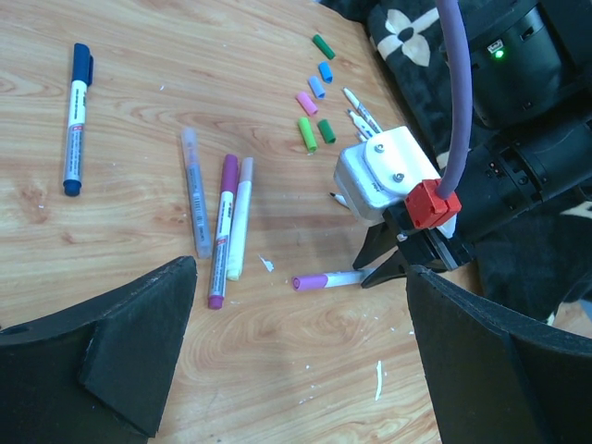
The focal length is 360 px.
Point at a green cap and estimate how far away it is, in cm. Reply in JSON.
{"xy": [326, 129], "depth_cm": 43.7}
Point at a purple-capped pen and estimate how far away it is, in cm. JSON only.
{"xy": [231, 162], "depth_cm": 32.2}
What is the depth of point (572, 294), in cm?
44.1
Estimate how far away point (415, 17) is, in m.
0.589
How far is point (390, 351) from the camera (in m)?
0.333
